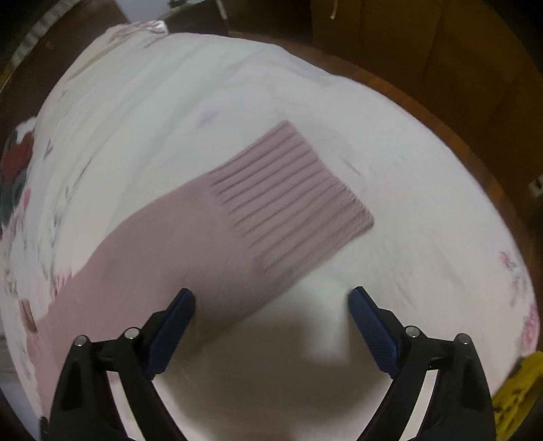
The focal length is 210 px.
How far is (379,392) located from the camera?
0.279 ft

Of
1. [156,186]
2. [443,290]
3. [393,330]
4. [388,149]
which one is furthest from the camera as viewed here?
[156,186]

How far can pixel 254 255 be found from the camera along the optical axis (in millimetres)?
113

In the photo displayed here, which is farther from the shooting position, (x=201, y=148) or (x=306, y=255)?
(x=201, y=148)

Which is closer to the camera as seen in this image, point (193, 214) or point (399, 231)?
point (399, 231)

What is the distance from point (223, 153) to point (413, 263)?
136 mm

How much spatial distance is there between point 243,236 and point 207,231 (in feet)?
0.079

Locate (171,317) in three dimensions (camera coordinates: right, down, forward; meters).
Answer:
(-0.047, 0.041, 0.084)

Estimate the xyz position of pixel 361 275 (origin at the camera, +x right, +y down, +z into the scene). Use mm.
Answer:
(48, 24, 101)

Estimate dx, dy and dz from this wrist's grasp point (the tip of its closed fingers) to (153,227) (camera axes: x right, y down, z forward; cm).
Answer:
(-8.5, -3.9, 0.3)

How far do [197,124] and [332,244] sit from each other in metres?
0.134

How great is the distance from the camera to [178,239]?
0.411 feet

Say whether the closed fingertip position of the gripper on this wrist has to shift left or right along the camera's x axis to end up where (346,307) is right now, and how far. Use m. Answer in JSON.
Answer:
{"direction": "right", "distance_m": 0.039}

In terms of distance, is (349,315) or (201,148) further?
(201,148)

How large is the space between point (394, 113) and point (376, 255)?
4.54 inches

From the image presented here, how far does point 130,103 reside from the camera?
198 millimetres

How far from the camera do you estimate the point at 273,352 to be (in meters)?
0.103

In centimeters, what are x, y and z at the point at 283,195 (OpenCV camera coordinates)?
(0.7, -2.0, 11.9)

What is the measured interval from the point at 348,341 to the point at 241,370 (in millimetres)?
64

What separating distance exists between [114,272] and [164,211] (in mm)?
72

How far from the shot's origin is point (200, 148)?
136mm

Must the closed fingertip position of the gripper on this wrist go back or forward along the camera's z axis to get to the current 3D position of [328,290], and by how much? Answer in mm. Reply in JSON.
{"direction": "back", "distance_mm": 26}

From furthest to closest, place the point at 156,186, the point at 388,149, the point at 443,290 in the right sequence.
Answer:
1. the point at 156,186
2. the point at 388,149
3. the point at 443,290

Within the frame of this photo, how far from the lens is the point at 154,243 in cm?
12.9

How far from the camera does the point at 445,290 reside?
87mm

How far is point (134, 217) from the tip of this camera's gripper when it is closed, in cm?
11.9

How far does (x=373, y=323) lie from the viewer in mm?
75
